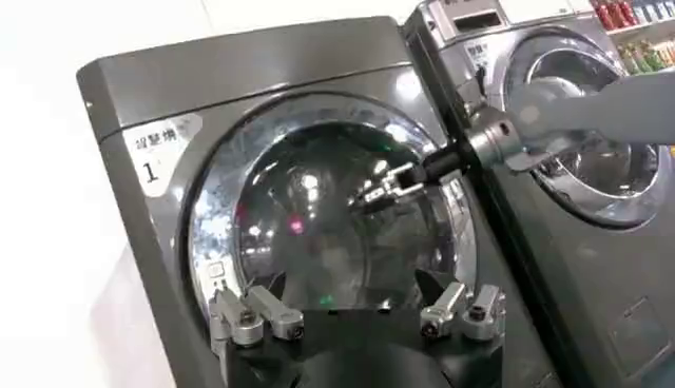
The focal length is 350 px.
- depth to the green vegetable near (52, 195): no green vegetable in view
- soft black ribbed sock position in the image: soft black ribbed sock not found
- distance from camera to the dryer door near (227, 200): 60 cm
